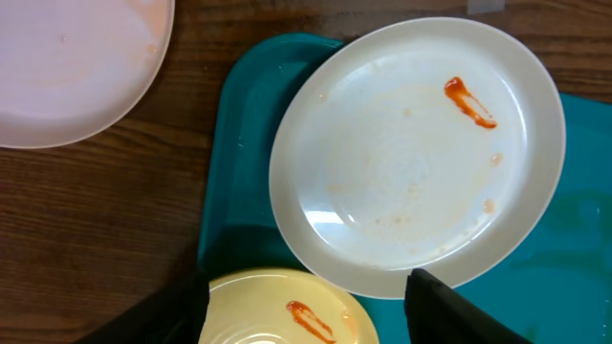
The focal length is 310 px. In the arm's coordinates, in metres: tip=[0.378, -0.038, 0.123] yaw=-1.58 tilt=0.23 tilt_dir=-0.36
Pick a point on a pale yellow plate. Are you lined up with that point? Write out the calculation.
Pale yellow plate: at (276, 306)
Spot straight below the gripper: (292, 181)
Offset right in the picture ≈ -0.012 m
Offset up in the picture ≈ -0.101 m
Picture right, in the arm's axes = (cos(yaw), sin(yaw)) = (cos(-1.58), sin(-1.58)) = (-0.009, -1.000)
Picture up, in the arm's axes = (-sin(yaw), cos(yaw)) = (1.000, -0.009)
Move = offset right × picture right + offset up × picture up = -0.012 × (-0.009, -1.000) + (-0.101) × (1.000, -0.009) = (-0.101, 0.013) m
Goal = tip + move = (0.378, -0.038) + (-0.101, 0.013) = (0.277, -0.025) m
Distance to move = √((-0.101)² + 0.013²) = 0.102 m
Lined up (within 0.02 m)? 0.102 ≥ 0.02, so no
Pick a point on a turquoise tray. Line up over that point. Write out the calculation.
Turquoise tray: at (234, 172)
Spot straight below the gripper: (292, 181)
Offset right in the picture ≈ -0.039 m
Offset up in the picture ≈ 0.005 m
Picture right, in the arm's axes = (cos(yaw), sin(yaw)) = (cos(-1.58), sin(-1.58)) = (-0.009, -1.000)
Picture up, in the arm's axes = (-sin(yaw), cos(yaw)) = (1.000, -0.009)
Move = offset right × picture right + offset up × picture up = -0.039 × (-0.009, -1.000) + 0.005 × (1.000, -0.009) = (0.005, 0.039) m
Goal = tip + move = (0.378, -0.038) + (0.005, 0.039) = (0.383, 0.001) m
Distance to move = √(0.005² + 0.039²) = 0.039 m
Lined up to begin with (within 0.02 m)? 0.039 ≥ 0.02, so no
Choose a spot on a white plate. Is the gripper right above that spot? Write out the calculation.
White plate: at (411, 152)
Spot straight below the gripper: (292, 181)
Offset right in the picture ≈ 0.085 m
Offset up in the picture ≈ 0.018 m
Picture right, in the arm's axes = (cos(yaw), sin(yaw)) = (cos(-1.58), sin(-1.58)) = (-0.009, -1.000)
Picture up, in the arm's axes = (-sin(yaw), cos(yaw)) = (1.000, -0.009)
Move = offset right × picture right + offset up × picture up = 0.085 × (-0.009, -1.000) + 0.018 × (1.000, -0.009) = (0.017, -0.085) m
Goal = tip + move = (0.378, -0.038) + (0.017, -0.085) = (0.395, -0.123) m
Distance to move = √(0.017² + (-0.085)²) = 0.087 m
Lined up (within 0.02 m)? 0.087 ≥ 0.02, so no
